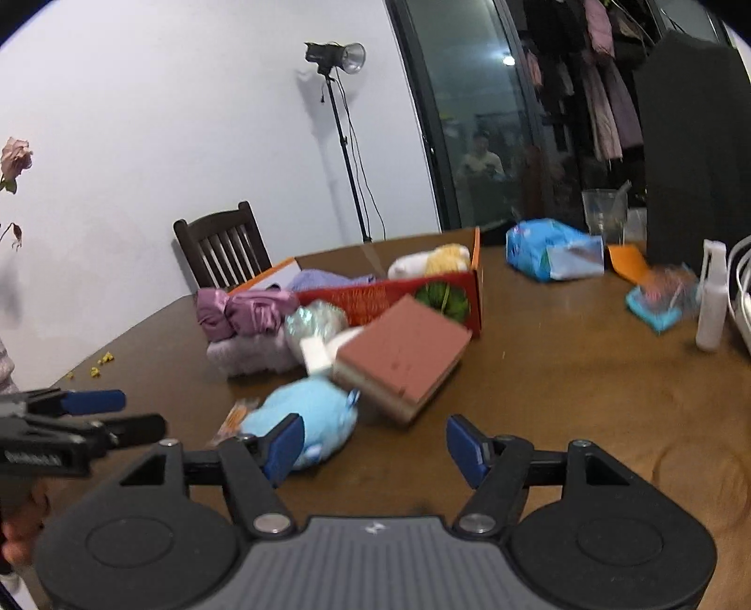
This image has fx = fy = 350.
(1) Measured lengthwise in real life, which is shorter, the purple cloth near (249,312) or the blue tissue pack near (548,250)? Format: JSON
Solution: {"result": "purple cloth"}
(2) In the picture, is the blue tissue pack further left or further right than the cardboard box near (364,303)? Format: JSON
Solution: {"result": "right"}
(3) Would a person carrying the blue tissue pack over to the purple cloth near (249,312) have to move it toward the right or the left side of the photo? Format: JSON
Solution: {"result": "left"}
